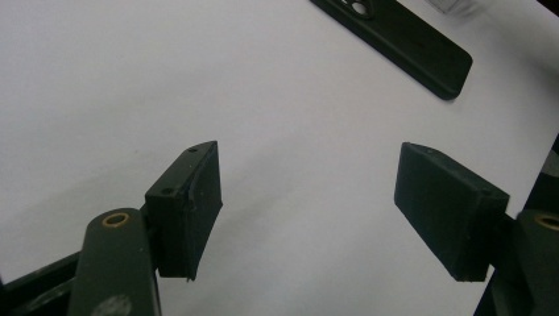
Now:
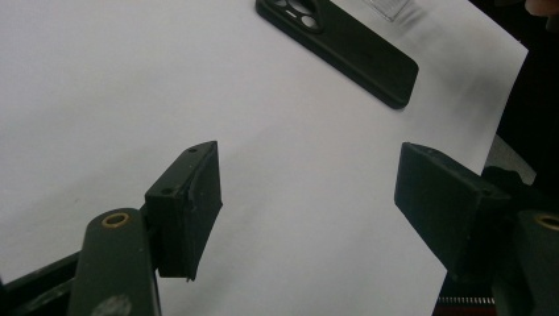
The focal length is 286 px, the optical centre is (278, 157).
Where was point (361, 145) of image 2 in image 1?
[409, 131]
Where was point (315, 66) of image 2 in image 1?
[364, 52]
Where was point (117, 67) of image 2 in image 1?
[181, 42]
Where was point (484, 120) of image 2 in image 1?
[545, 117]
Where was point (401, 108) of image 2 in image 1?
[452, 99]
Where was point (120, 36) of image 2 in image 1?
[184, 15]
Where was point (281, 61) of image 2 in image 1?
[331, 45]
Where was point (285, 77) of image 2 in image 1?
[334, 60]
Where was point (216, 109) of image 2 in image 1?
[268, 86]
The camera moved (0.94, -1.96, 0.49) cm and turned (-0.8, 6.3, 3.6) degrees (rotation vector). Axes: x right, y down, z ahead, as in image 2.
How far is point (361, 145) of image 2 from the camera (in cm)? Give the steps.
Match in image 1: (409, 131)
Lens distortion: small
Corrected for the turn = (409, 131) rotated by (0.8, -6.3, -3.6) degrees = (371, 121)
Parallax in y = 121 - 145 = -24 px
Pixels from centre = 121 - 157 = -36 px
Depth = (focal length * move down - pixels from centre * move ahead) / parallax = (286 * (-1.96) - (-36) * 0.49) / (-24) = (-560.56 - (-17.64)) / (-24) = -542.92 / (-24) = 22.6 cm
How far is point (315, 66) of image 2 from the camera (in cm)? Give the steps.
Match in image 1: (364, 52)
Lens distortion: small
Corrected for the turn = (364, 52) rotated by (0.8, -6.3, -3.6) degrees = (324, 46)
Parallax in y = 46 - 66 = -20 px
Pixels from centre = 46 - 157 = -111 px
Depth = (focal length * move down - pixels from centre * move ahead) / parallax = (286 * (-1.96) - (-111) * 0.49) / (-20) = (-560.56 - (-54.39)) / (-20) = -506.17 / (-20) = 25.3 cm
